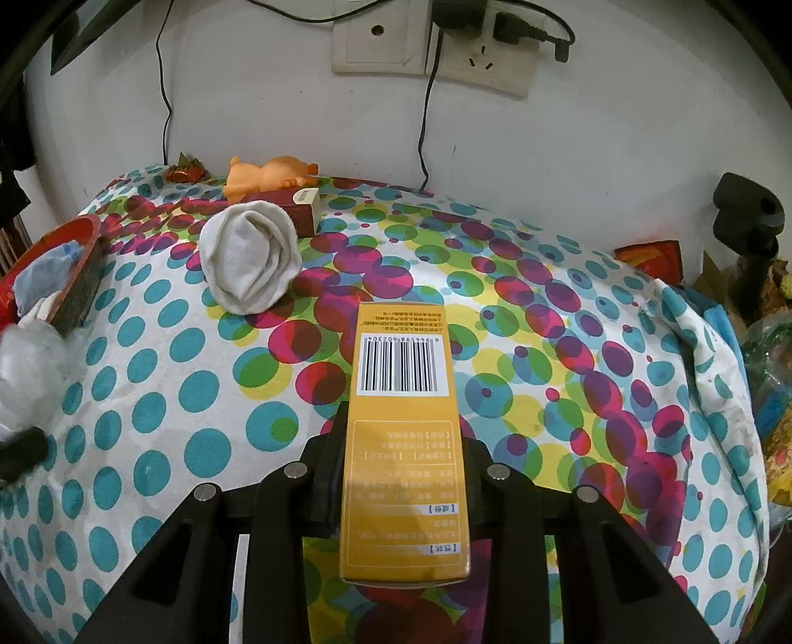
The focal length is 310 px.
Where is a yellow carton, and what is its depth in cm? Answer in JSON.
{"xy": [405, 535], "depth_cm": 5.8}
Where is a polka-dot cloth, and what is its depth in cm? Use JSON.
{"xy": [587, 374], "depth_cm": 15.1}
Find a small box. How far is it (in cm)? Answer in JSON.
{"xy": [301, 202], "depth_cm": 19.1}
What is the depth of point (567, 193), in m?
0.22
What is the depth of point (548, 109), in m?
0.17
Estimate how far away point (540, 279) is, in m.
0.20
